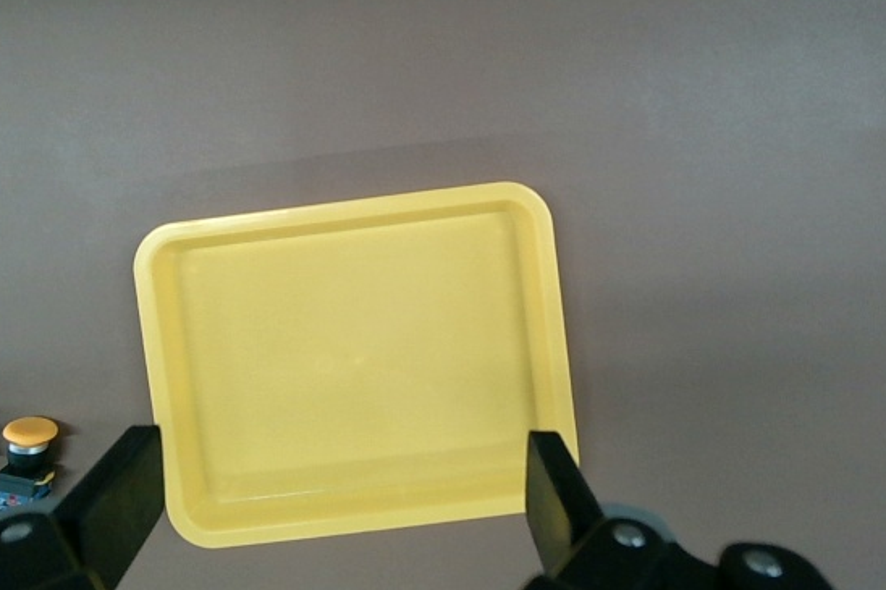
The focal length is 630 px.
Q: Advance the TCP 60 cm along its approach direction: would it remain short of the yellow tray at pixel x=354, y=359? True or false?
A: False.
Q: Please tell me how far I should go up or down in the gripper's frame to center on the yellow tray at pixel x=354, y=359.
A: Down 9.9 cm.
